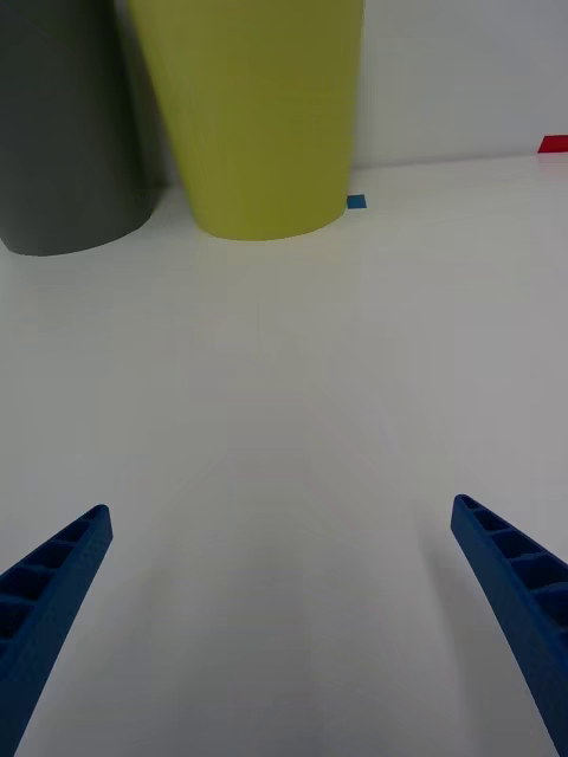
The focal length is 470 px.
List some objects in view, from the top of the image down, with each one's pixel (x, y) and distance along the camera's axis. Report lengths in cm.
- yellow cup: [257, 98], 34.6 cm
- dark gray cup: [73, 176], 40.2 cm

